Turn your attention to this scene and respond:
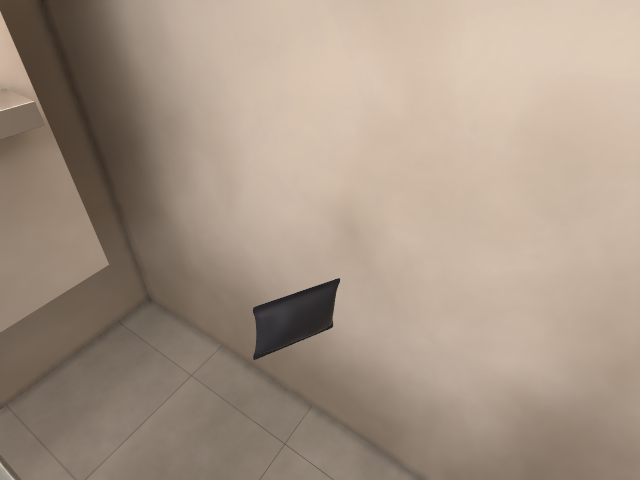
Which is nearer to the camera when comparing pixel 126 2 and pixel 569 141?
pixel 569 141

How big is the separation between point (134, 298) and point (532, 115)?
2.04 meters

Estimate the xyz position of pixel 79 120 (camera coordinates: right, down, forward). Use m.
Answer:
(-0.926, -0.460, 1.495)

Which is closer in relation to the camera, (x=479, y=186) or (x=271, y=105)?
(x=479, y=186)

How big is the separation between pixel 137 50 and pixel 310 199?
67.0cm

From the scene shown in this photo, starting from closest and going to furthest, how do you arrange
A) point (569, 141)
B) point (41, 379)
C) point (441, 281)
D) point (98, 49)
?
point (569, 141) → point (441, 281) → point (98, 49) → point (41, 379)

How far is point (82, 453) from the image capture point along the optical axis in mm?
1554

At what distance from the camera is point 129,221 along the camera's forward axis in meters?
1.79

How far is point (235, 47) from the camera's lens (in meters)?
0.92

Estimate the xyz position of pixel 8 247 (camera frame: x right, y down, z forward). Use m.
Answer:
(-0.736, 0.018, 0.917)

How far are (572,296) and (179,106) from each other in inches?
44.03

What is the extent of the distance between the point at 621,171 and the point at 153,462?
5.804 feet

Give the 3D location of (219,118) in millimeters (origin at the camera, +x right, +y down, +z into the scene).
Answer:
(-280, -339, 1082)

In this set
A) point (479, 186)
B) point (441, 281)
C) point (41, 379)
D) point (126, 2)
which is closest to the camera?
point (479, 186)

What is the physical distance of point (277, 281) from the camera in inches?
53.49

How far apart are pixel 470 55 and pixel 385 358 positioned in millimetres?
910

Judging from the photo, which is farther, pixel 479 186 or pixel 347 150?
pixel 347 150

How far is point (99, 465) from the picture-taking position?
152.3 cm

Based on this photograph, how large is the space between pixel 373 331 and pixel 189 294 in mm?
1016

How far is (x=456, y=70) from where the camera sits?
67.9 centimetres

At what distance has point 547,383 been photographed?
3.062 ft

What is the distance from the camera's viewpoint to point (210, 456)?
1.56m

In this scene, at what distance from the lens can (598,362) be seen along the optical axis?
827 millimetres
